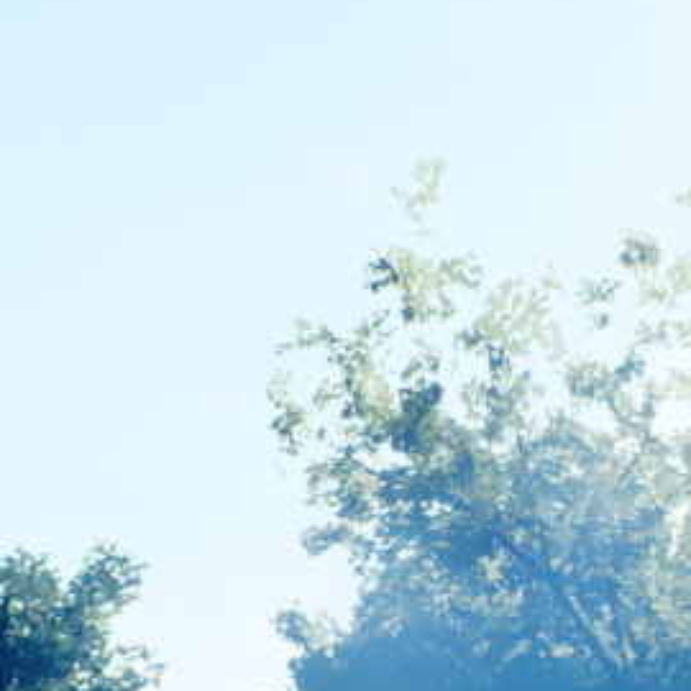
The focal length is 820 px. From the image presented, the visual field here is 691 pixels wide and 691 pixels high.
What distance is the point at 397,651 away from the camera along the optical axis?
73625 millimetres

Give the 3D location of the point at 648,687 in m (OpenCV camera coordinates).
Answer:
(28.55, 32.32, 69.25)

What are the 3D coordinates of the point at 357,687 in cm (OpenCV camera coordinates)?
(94, 3327, 7505)

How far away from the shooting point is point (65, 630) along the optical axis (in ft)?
147

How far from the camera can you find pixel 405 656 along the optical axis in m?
73.5

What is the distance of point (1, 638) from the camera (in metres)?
47.4

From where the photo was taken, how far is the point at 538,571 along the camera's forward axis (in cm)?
2534

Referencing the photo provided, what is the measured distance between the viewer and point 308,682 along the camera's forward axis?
75.7 meters

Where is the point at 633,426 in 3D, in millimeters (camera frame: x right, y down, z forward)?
(8803, 2525, 24015)

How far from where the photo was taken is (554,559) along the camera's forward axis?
103 ft

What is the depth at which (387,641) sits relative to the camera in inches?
2921

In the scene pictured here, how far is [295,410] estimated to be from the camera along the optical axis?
27.5 metres
